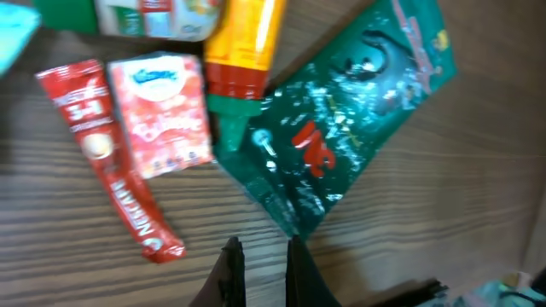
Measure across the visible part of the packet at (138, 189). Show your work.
Actual size ~ 15.1 cm
Endpoints: (65, 66), (179, 257)
Apparent size = sqrt((179 - 65)**2 + (257 - 66)**2) = 222 px
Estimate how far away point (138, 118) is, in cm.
17.2
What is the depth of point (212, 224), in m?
0.242
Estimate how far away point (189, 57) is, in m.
0.183
